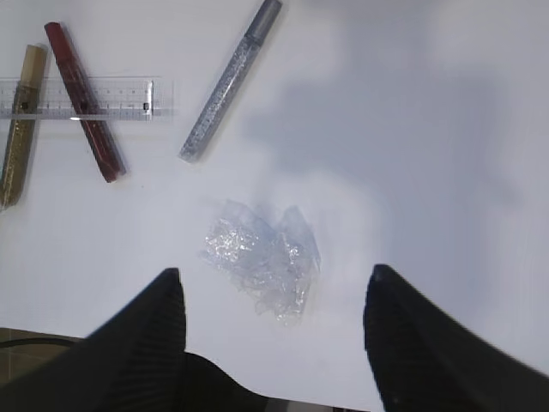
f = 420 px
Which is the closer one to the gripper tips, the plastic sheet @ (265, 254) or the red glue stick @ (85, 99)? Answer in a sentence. Comparing the plastic sheet with the red glue stick @ (85, 99), the fingertips are nearer to the plastic sheet.
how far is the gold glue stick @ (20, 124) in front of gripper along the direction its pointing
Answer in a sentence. Looking down the gripper's axis, the fingertips are behind the gold glue stick @ (20, 124) by 224 millimetres.
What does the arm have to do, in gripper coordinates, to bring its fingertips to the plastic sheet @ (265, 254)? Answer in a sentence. The fingertips will meet the plastic sheet @ (265, 254) after a gripper-frame move of 2 millimetres to the left, 95 millimetres down and 158 millimetres forward.
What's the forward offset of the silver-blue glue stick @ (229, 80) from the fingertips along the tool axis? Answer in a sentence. In the gripper's forward direction, the gap from the tips to the silver-blue glue stick @ (229, 80) measures 203 millimetres.
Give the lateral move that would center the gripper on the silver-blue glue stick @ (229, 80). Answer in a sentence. Lining my fingers up with the silver-blue glue stick @ (229, 80) takes a sideways move of 26 millimetres to the left.
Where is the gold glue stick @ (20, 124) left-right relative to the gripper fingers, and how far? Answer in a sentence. The side offset from the fingertips to the gold glue stick @ (20, 124) works out to 189 millimetres to the left.
